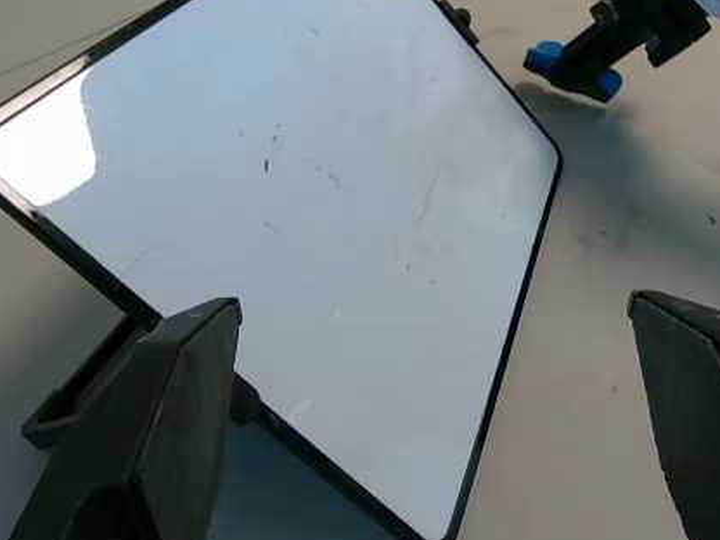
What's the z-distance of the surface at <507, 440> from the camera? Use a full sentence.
In camera coordinates, the surface at <507, 440> has a depth of 26.7 centimeters.
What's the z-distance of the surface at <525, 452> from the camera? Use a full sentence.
In camera coordinates, the surface at <525, 452> has a depth of 26.2 centimeters.
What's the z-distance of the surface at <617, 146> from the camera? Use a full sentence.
In camera coordinates, the surface at <617, 146> has a depth of 44.9 centimeters.
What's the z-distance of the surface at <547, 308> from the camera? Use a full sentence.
In camera coordinates, the surface at <547, 308> has a depth of 32.8 centimeters.
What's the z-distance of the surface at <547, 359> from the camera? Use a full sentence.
In camera coordinates, the surface at <547, 359> has a depth of 30.2 centimeters.
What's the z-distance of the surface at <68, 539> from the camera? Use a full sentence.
In camera coordinates, the surface at <68, 539> has a depth of 7.1 centimeters.
